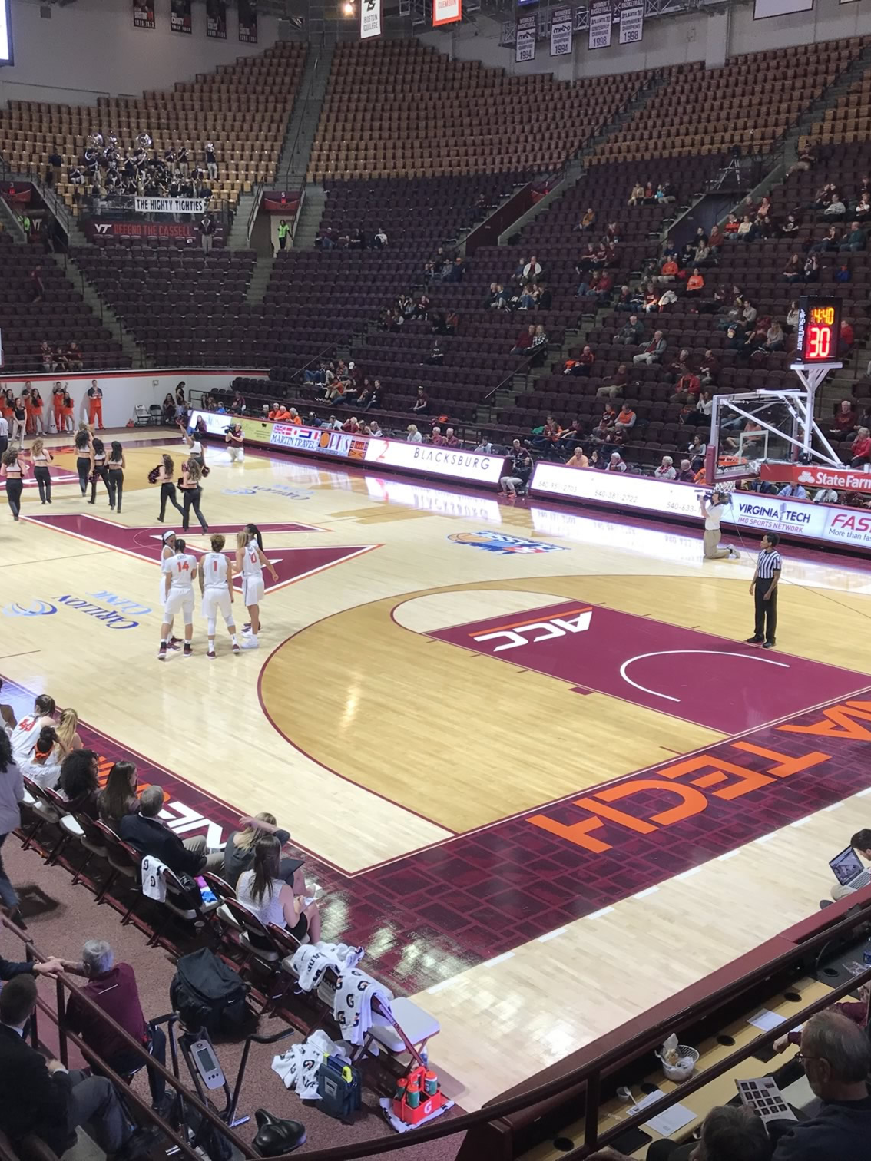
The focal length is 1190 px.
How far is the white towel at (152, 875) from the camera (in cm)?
785.5
